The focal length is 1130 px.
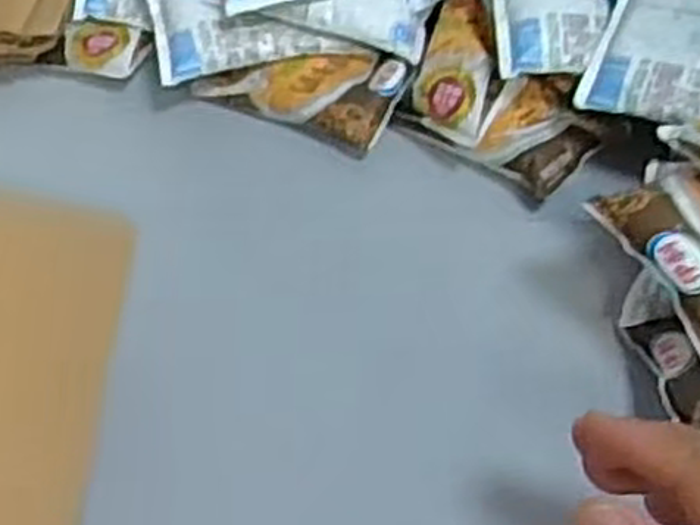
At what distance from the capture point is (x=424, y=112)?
61.4 centimetres

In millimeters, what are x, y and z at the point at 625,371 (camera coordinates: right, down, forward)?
(121, 48, 493)

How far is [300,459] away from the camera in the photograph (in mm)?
497

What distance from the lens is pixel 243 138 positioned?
2.134ft

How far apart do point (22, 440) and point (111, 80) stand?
31.5 cm

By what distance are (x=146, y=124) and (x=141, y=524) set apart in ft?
0.876

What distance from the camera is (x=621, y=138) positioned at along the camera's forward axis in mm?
597

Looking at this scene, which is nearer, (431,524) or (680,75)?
(431,524)

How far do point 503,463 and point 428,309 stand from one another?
0.118 meters

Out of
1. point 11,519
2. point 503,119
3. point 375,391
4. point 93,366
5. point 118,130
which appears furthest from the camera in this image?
point 118,130

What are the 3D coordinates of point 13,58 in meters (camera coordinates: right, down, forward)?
(-0.197, -0.120, 0.671)

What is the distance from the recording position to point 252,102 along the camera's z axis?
0.653 meters

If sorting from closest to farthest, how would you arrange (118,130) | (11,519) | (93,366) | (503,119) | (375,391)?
(11,519)
(93,366)
(375,391)
(503,119)
(118,130)

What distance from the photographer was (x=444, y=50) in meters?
0.614

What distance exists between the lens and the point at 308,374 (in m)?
0.545

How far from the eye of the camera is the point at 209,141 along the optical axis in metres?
0.653

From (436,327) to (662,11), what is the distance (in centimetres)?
19.4

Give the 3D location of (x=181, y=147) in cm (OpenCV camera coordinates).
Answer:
(-9.7, -6.6, 65.3)

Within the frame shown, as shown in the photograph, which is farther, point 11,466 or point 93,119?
point 93,119

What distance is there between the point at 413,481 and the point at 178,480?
10.0cm

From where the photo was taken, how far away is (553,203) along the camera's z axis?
0.580 meters

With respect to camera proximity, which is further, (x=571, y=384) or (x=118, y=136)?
(x=118, y=136)

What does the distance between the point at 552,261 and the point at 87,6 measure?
336mm
